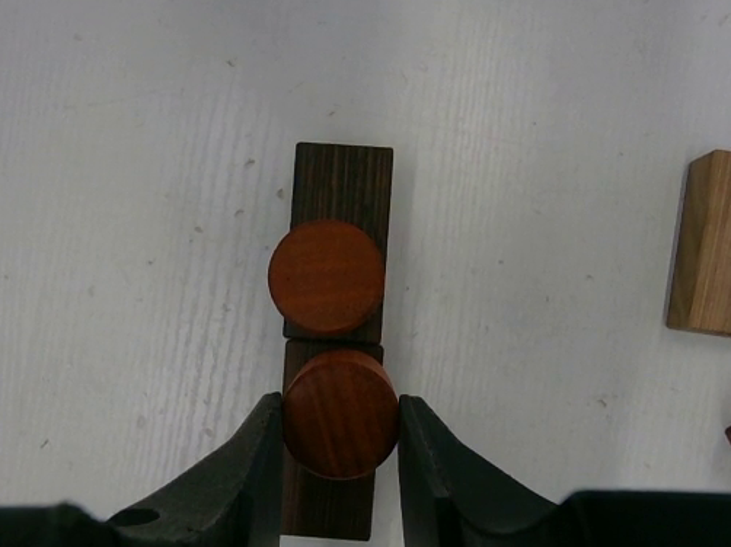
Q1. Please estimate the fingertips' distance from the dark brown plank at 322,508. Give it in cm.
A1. 4

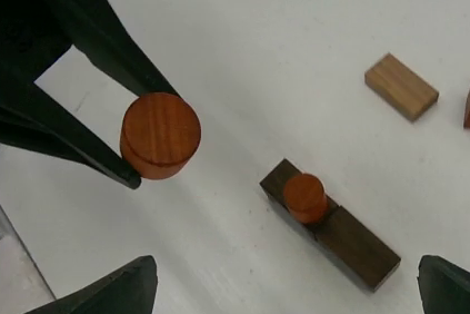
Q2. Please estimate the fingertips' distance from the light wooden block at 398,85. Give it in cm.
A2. 26

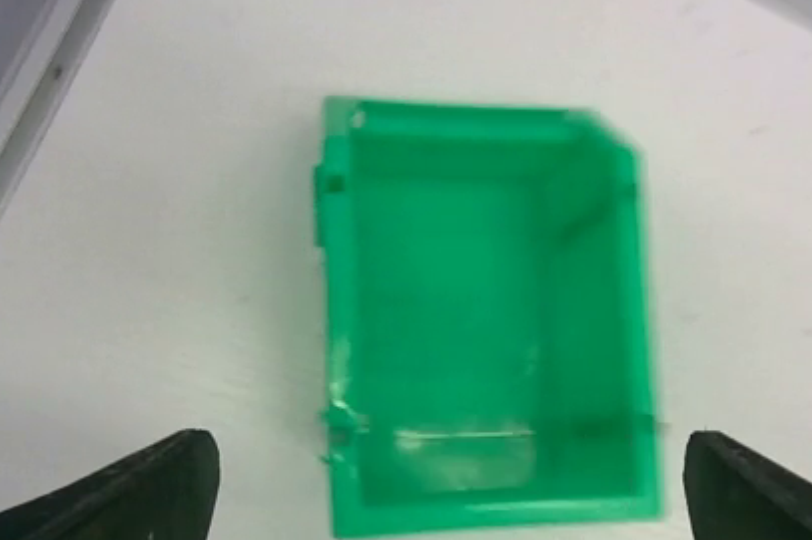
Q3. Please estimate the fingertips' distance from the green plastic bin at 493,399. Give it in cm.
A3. 21

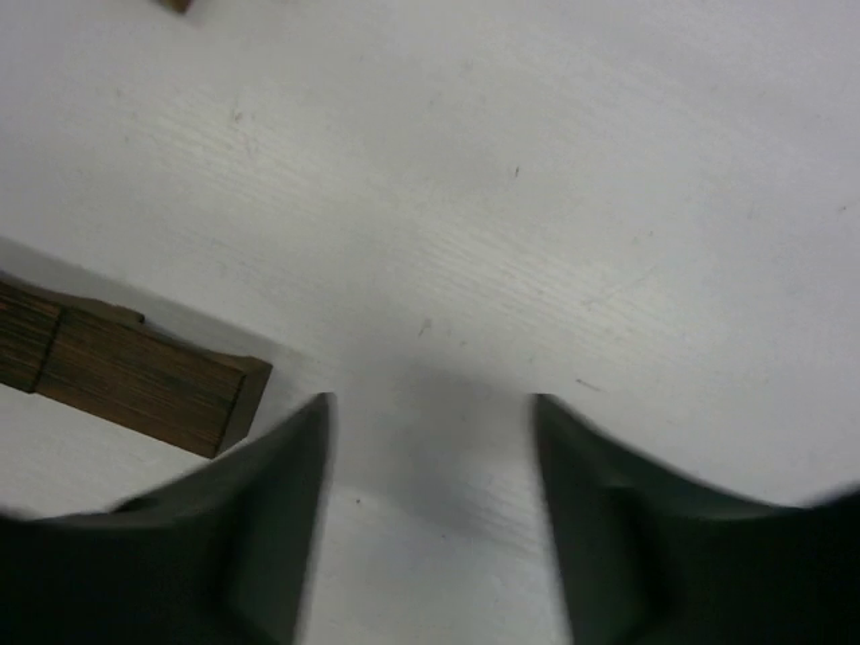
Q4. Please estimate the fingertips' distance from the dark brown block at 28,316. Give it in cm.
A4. 13

